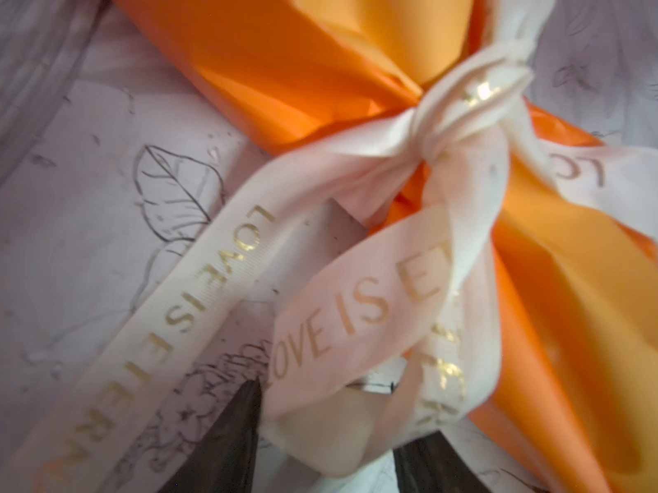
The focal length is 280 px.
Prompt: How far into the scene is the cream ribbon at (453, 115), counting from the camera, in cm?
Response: It's 6.6 cm away.

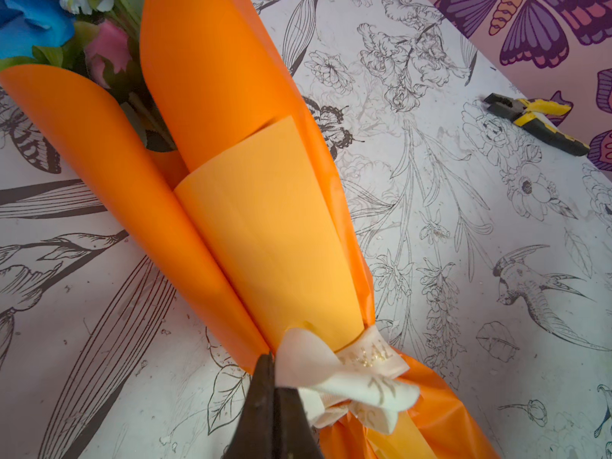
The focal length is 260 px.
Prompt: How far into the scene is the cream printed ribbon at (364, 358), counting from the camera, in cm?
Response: It's 13.5 cm away.

